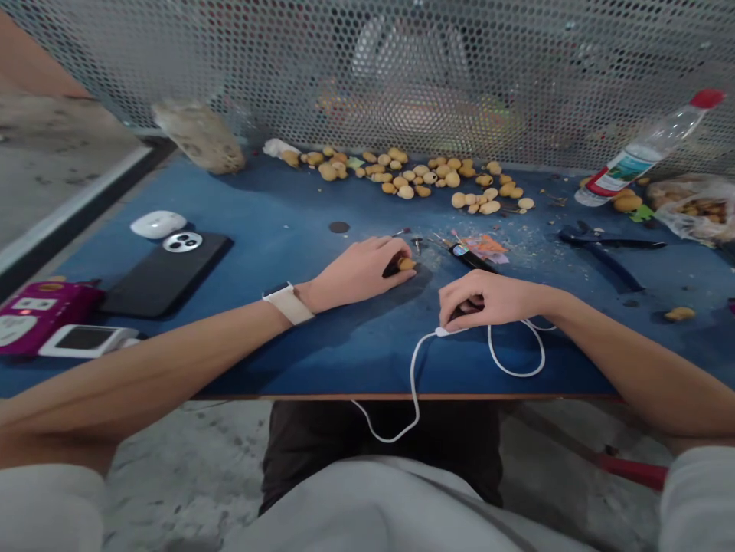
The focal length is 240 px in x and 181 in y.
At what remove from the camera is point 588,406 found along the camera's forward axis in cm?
82.8

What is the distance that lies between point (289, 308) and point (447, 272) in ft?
0.716

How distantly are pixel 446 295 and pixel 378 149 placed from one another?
1.472 feet

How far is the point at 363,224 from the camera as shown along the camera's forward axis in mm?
408

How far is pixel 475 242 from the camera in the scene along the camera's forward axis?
37.0cm

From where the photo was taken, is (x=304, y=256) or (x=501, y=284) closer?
(x=501, y=284)

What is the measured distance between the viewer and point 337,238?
0.392m

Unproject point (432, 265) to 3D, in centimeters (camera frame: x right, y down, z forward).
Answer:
(9.9, -2.2, 35.0)

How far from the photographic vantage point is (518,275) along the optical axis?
33.2 centimetres

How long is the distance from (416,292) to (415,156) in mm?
408

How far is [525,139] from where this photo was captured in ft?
1.528

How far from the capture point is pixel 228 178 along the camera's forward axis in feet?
1.629

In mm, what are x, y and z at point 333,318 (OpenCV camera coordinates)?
(-40, 70, 312)

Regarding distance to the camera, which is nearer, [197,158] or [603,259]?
[603,259]

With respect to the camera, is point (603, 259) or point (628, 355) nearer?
point (628, 355)

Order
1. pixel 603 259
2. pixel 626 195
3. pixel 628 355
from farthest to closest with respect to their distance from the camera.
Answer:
pixel 626 195
pixel 603 259
pixel 628 355

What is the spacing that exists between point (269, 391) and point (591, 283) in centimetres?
47.5

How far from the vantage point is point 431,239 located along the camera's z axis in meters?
0.376

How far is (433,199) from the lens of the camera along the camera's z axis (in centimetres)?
44.0

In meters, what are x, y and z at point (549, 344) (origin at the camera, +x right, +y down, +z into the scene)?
(0.234, 0.117, 0.267)

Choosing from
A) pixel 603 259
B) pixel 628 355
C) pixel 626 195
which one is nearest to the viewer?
pixel 628 355

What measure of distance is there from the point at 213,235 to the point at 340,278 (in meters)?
0.237

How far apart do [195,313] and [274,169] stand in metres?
0.382
